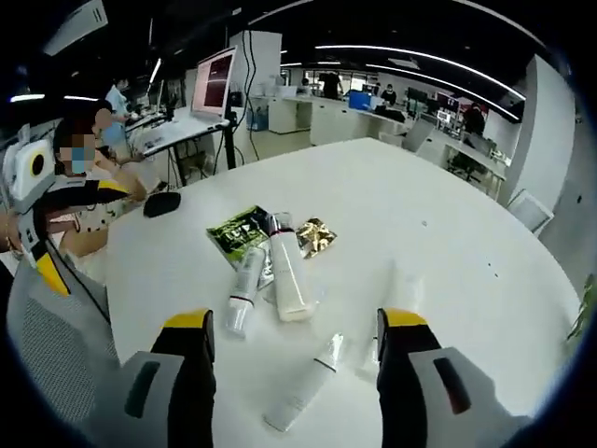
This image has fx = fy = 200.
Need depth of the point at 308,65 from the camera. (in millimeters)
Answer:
4198 mm
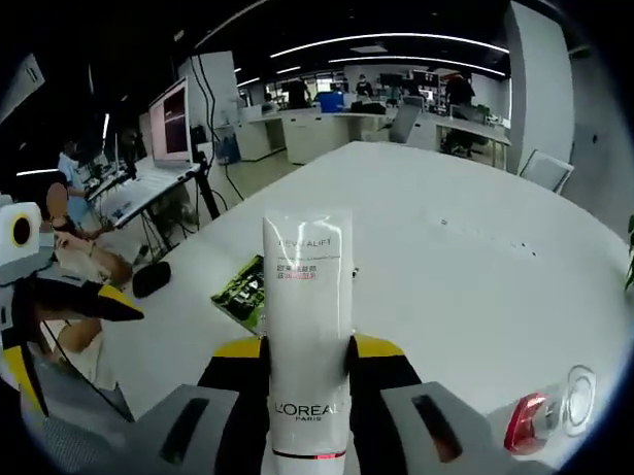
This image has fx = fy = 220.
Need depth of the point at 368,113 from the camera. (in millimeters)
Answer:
2118 mm
